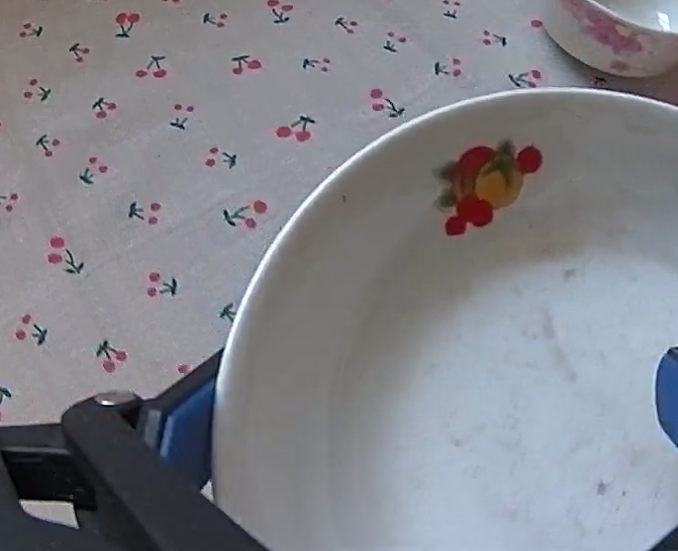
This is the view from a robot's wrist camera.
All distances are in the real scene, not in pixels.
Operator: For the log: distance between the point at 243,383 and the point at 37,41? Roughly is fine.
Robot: 0.26 m.
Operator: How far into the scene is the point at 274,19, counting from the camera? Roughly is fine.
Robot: 0.34 m.
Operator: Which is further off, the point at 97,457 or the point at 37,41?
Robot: The point at 37,41.
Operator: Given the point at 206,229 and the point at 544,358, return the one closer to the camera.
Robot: The point at 544,358.
